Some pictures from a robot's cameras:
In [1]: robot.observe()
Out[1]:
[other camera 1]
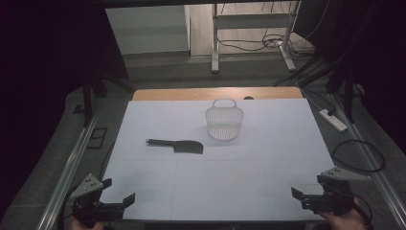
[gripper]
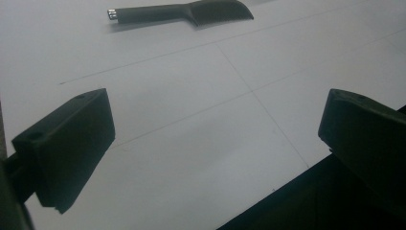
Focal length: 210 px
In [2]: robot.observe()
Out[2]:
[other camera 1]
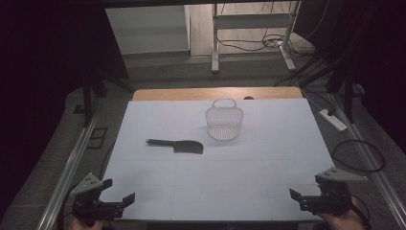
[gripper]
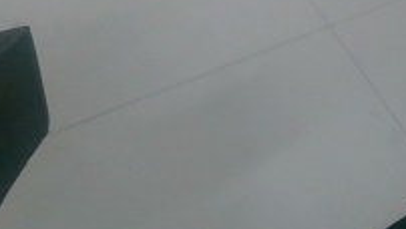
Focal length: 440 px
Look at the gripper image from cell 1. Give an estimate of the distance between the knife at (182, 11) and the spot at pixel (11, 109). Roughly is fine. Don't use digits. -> twenty-four centimetres
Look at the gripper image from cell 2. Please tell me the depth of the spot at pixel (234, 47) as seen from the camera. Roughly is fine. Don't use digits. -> twenty-four centimetres
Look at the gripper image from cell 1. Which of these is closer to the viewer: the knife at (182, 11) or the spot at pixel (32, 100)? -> the spot at pixel (32, 100)
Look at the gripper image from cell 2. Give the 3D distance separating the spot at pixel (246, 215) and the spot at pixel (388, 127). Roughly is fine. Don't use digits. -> nine centimetres
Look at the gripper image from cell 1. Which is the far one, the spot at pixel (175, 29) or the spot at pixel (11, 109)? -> the spot at pixel (175, 29)
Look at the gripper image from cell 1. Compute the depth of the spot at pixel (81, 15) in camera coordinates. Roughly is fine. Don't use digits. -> twenty-eight centimetres
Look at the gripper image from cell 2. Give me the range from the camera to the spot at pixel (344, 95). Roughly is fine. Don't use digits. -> twenty-three centimetres
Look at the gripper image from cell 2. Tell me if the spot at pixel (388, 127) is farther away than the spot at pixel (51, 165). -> yes
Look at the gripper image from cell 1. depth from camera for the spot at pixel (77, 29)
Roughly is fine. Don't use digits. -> twenty-six centimetres
